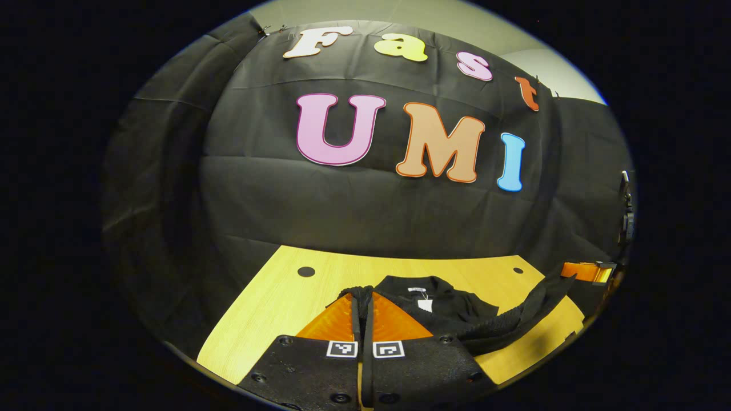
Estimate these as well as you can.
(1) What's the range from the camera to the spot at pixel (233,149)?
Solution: 0.52 m
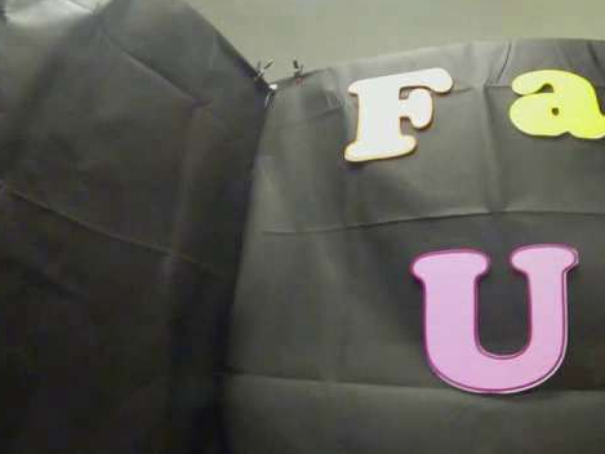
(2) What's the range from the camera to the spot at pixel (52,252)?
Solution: 0.45 m
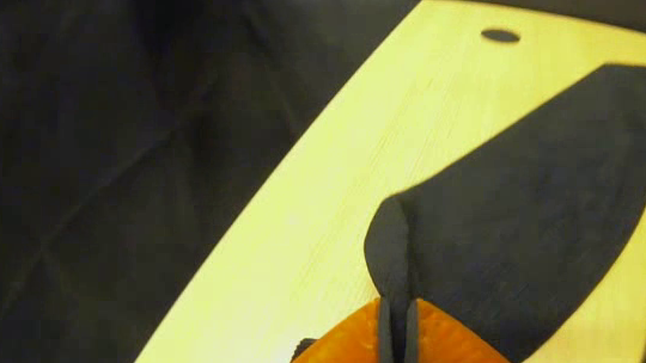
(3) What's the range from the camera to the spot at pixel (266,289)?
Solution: 0.20 m
